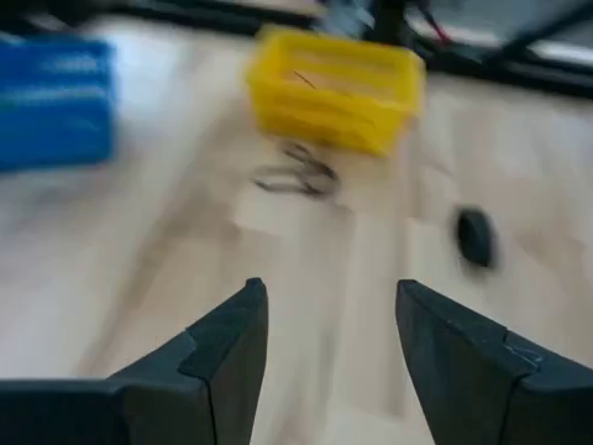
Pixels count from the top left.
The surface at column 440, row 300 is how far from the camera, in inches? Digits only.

3.5

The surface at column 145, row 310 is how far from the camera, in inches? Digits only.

9.4

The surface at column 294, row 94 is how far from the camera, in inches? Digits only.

13.4

